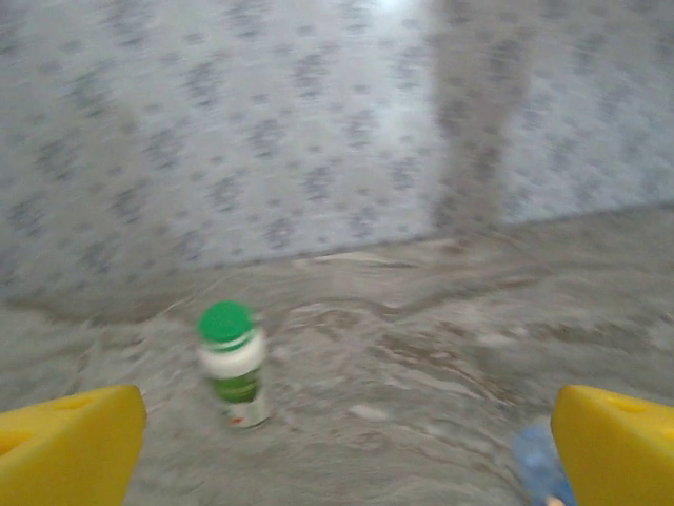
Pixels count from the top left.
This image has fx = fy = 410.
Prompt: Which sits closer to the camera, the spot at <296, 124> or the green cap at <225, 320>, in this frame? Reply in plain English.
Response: Should be the green cap at <225, 320>.

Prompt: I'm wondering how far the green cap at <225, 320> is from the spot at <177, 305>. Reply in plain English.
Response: I get 21.8 cm.

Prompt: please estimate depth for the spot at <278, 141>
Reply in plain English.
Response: It's 49.4 cm away.

